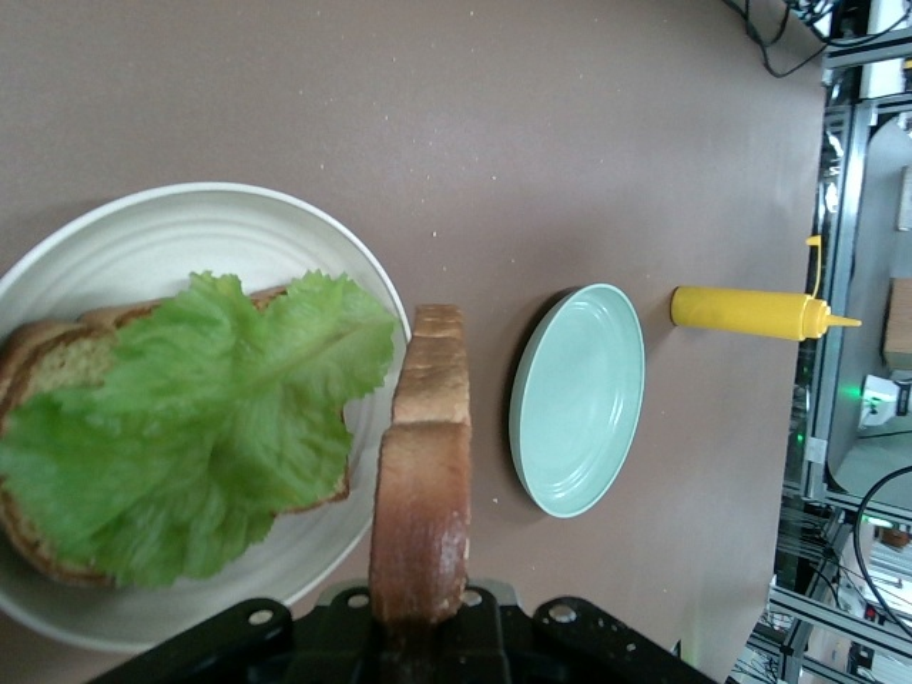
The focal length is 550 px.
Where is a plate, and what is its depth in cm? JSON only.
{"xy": [171, 227], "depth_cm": 22.8}
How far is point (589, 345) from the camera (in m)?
0.51
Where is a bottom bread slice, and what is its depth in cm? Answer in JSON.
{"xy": [44, 358], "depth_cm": 19.4}
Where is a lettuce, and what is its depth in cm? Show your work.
Pixel: (201, 412)
Endpoints: (50, 548), (377, 301)
Size in the image = sqrt((377 - 50)^2 + (548 - 301)^2) = 410 px
Real size: about 17.1 cm
Depth = focal length * real size / size in the image = 550 * 17.1 / 410 = 22.9 cm
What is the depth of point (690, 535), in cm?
82.1
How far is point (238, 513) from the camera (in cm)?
23.2
